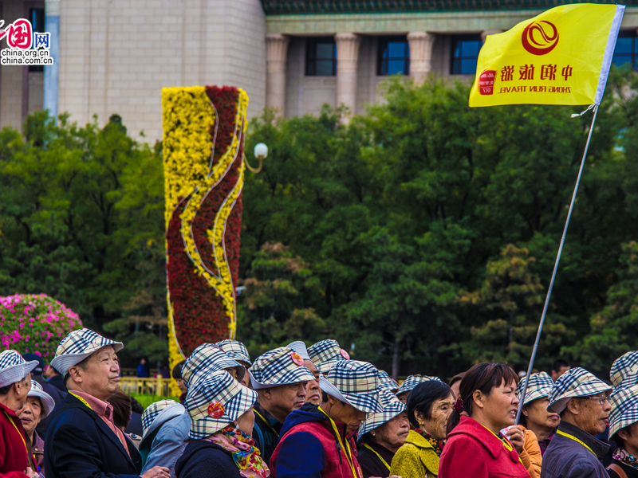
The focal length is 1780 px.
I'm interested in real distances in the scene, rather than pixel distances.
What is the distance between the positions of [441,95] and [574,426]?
51.7 meters

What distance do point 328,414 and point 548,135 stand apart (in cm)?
4567

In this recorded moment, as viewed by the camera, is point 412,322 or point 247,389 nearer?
point 247,389

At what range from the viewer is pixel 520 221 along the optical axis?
56.7m

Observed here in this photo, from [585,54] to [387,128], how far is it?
41.0m

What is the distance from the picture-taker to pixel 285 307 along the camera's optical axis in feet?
197

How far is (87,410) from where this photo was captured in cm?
1108

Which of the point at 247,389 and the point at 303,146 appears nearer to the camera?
the point at 247,389

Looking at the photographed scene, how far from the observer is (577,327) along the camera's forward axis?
56.4 metres

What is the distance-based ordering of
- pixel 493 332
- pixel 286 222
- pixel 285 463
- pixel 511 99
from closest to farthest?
pixel 285 463 < pixel 511 99 < pixel 493 332 < pixel 286 222

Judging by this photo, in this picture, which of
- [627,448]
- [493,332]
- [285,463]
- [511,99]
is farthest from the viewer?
[493,332]

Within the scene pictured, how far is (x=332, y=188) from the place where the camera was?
2419 inches

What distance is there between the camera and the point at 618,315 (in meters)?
51.7

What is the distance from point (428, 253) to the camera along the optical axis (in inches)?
2250

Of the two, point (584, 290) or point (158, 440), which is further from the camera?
point (584, 290)

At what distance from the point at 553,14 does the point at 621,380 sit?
824 cm

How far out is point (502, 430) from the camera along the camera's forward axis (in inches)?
489

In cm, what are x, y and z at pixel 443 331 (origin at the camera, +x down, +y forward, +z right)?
(297, 5694, 399)

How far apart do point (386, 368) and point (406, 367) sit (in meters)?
0.81

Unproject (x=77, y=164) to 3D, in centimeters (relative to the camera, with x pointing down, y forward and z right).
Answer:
(-273, 6519, -882)

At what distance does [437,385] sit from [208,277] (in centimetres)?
3066

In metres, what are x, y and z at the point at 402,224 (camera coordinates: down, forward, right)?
(-0.50, 60.72, 2.84)

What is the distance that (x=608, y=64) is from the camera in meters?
22.6
